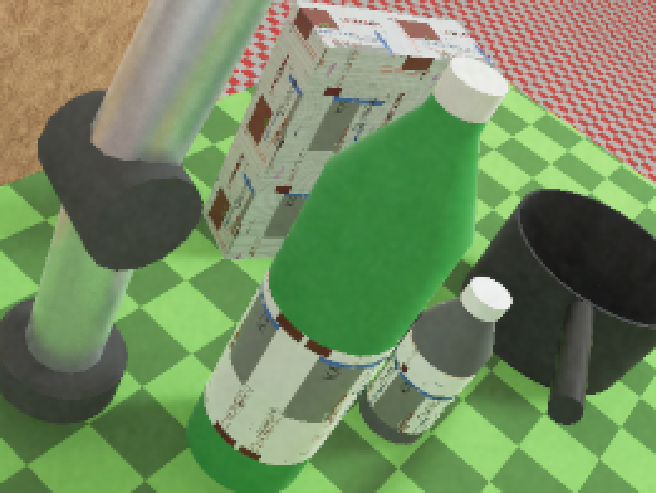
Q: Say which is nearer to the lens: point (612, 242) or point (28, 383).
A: The closer one is point (28, 383).
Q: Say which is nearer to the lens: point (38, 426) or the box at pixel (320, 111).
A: The closer one is point (38, 426).
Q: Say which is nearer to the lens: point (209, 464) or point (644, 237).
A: The closer one is point (209, 464).
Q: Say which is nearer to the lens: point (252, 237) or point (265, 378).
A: The closer one is point (265, 378).
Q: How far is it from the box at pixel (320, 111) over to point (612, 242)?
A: Somewhere around 36.8cm.
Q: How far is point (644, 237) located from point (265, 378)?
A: Around 49.5cm, point to point.
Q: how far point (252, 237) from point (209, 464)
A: The distance is about 23.1cm.
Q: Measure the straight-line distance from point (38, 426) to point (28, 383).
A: About 3.6cm apart.
